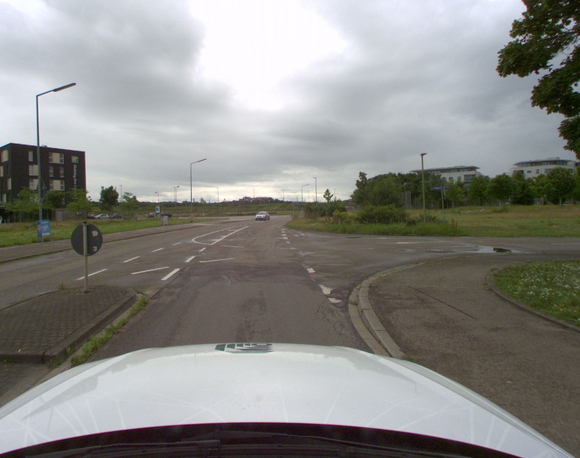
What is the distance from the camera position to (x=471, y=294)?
6.33m

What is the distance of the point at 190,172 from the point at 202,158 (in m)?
2.50

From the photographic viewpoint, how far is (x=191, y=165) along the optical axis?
47.3m

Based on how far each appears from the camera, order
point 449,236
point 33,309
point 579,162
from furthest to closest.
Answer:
point 449,236, point 579,162, point 33,309

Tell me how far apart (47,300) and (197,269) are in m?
4.19

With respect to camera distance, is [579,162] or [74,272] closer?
[74,272]

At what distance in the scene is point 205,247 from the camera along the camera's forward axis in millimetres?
15423

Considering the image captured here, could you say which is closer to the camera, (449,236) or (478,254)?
(478,254)

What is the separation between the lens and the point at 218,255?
497 inches

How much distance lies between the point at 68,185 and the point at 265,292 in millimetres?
82984

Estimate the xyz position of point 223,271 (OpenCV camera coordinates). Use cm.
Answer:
(-183, 112, 923)

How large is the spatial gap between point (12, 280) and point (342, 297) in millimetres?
7863

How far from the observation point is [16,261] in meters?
11.3

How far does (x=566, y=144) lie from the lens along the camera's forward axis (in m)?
10.9

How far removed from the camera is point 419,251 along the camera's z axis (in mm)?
13793

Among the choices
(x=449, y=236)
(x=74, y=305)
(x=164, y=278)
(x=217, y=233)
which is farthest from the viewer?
(x=217, y=233)

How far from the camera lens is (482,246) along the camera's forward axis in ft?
50.5

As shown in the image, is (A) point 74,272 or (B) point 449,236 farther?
(B) point 449,236

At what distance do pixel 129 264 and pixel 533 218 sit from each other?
3182 centimetres

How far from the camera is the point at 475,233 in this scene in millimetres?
22601

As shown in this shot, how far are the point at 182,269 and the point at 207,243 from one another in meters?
8.63

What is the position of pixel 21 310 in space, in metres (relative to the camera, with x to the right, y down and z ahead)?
(-4.25, 1.29, 5.01)

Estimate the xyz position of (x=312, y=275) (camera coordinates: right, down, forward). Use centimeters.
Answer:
(47, 113, 890)
